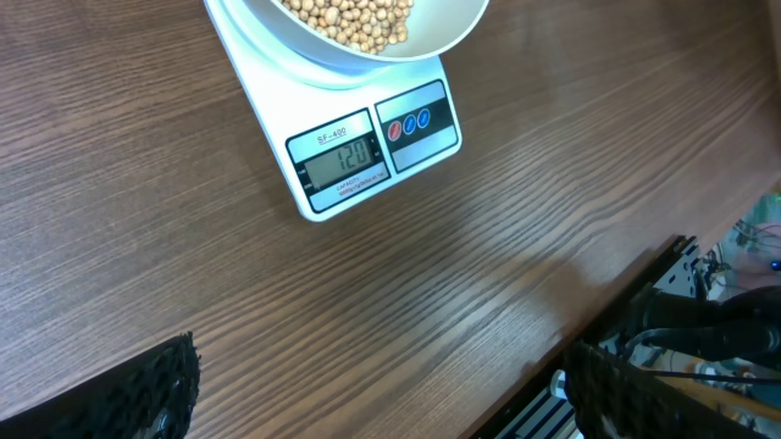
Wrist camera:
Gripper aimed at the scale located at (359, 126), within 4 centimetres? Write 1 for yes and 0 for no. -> 1
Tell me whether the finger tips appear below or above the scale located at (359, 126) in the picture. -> below
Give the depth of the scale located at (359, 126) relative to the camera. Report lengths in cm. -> 28.3 centimetres
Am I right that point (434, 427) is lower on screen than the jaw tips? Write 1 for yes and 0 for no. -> 1
